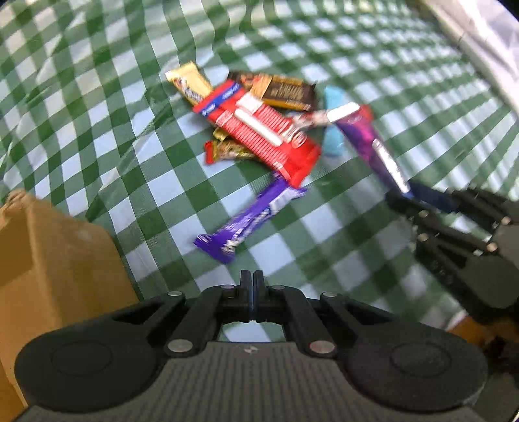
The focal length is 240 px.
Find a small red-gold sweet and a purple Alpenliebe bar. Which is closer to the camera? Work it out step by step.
Small red-gold sweet: pixel (227, 151), depth ≈ 24.4 cm
Purple Alpenliebe bar: pixel (250, 221), depth ≈ 21.6 cm
Comparison: 21.6 < 24.4
Answer: purple Alpenliebe bar
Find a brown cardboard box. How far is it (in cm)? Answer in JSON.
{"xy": [49, 260], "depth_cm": 10.8}
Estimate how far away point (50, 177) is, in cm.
24.3
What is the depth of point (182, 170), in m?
0.248
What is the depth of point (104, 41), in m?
0.217
